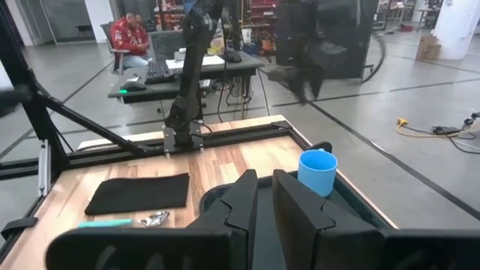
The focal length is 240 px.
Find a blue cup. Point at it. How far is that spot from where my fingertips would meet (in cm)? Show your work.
Where the fingertips would meet: pixel (264, 178), depth ≈ 10.9 cm
Blue cup: pixel (319, 162), depth ≈ 59.2 cm
Forward = object depth − fingertip depth = 59.2 − 10.9 = 48.3 cm
Right of the fingertips ≈ 17.9 cm
Down from the fingertips ≈ 4.4 cm
Distance = √(forward² + right² + down²) = √(48.3² + 17.9² + 4.4²) = 51.7 cm
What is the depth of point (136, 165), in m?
0.725
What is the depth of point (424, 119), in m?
2.871
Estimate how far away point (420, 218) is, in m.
1.585
